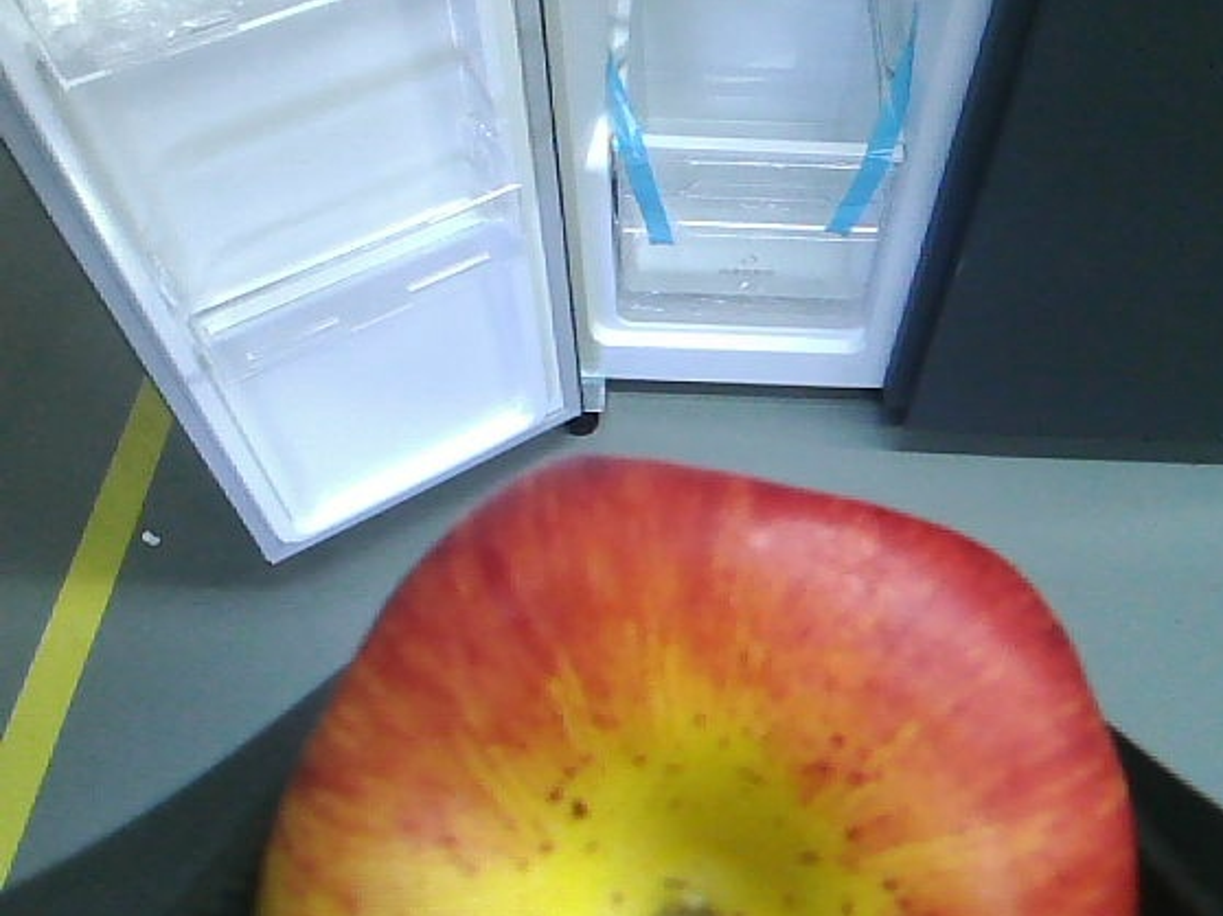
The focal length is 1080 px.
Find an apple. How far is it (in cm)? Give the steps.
Pixel: (702, 770)
Edge pixels: (307, 743), (1112, 743)
Size in the image = 1112 - 307 = 805 px
Real size ≈ 6.5 cm
Depth = focal length * real size / size in the image = 1080 * 6.5 / 805 = 8.7 cm
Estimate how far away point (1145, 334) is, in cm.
111.4
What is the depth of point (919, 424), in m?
1.260
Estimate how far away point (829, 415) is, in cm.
134.2
